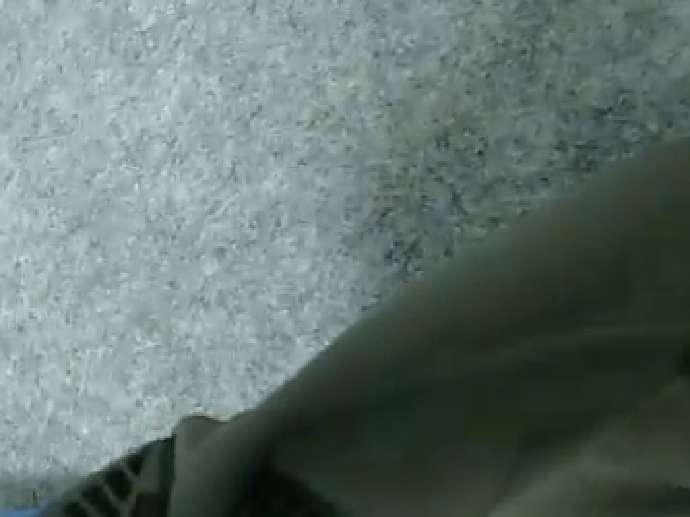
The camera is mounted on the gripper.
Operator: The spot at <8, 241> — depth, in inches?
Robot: Estimated at 12.0 in.
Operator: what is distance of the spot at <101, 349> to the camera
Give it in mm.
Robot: Roughly 285 mm.
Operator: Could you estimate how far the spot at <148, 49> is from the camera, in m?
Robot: The depth is 0.291 m.
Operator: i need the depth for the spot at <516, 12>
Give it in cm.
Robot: Estimated at 25.1 cm.
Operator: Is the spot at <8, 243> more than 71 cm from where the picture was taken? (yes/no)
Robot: No
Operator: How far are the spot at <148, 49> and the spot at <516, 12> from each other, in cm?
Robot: My estimate is 11.8 cm.
